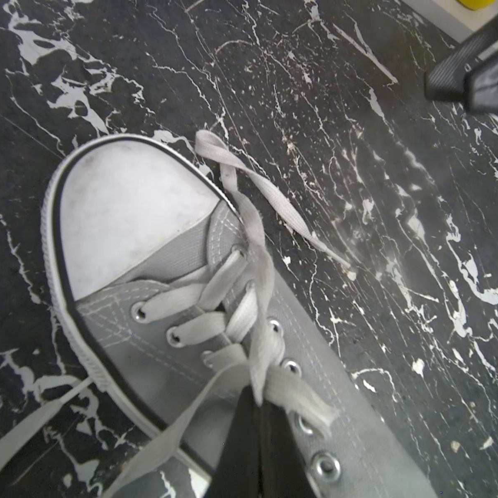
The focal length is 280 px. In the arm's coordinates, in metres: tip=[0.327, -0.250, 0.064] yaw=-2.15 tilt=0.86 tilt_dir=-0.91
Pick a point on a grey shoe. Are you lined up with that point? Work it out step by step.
Grey shoe: at (138, 216)
Going straight down, the gripper lands at: (224, 381)
Offset right in the image: about -0.048 m
Offset up in the image: about 0.062 m
Image right, in the arm's axes = (cos(yaw), sin(yaw)) = (cos(-2.15), sin(-2.15)) = (-0.547, -0.837)
Image up, in the arm's axes = (-sin(yaw), cos(yaw)) = (0.837, -0.547)
Move = offset right * image right + offset up * image up = -0.048 * (-0.547, -0.837) + 0.062 * (0.837, -0.547) = (0.078, 0.006) m
Target = tip + move = (0.327, -0.250) + (0.078, 0.006) = (0.405, -0.244) m
Length of the move = sqrt(0.078^2 + 0.006^2) = 0.078 m
Lined up (within 0.02 m)? 0.078 >= 0.02, so no
